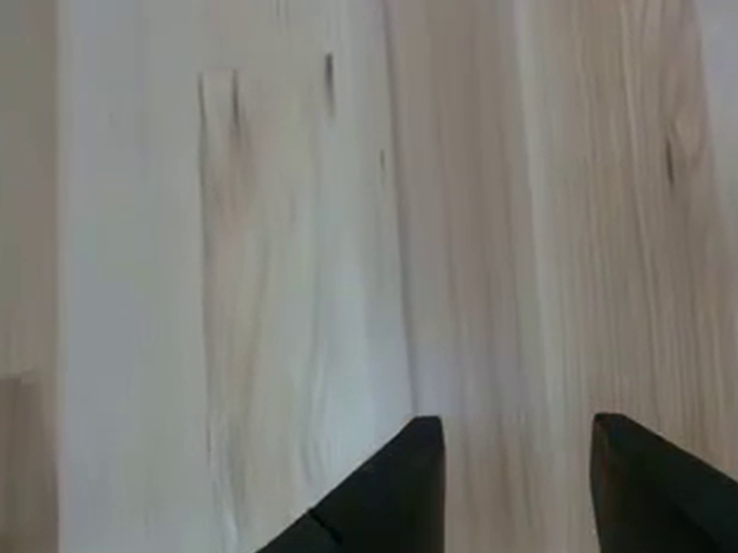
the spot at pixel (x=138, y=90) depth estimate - 22.2 cm.
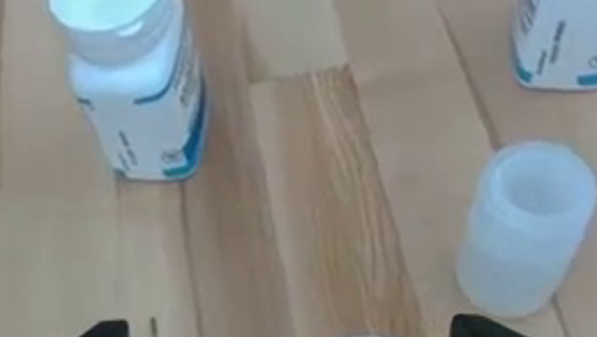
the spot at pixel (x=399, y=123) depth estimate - 30.6 cm.
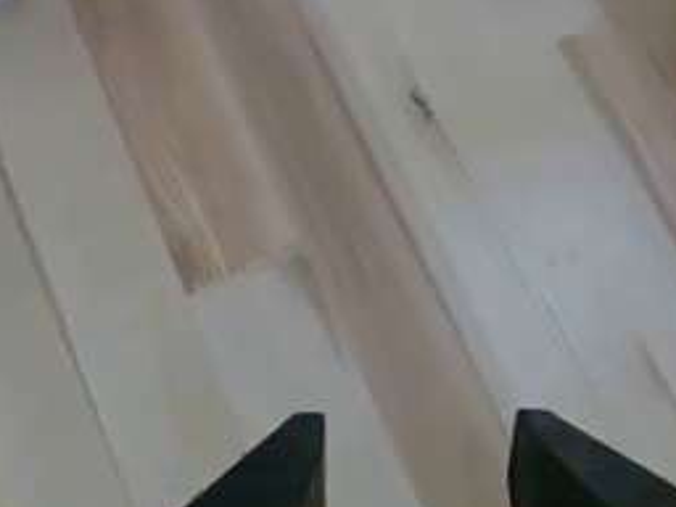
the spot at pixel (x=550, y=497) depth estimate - 8.9 cm.
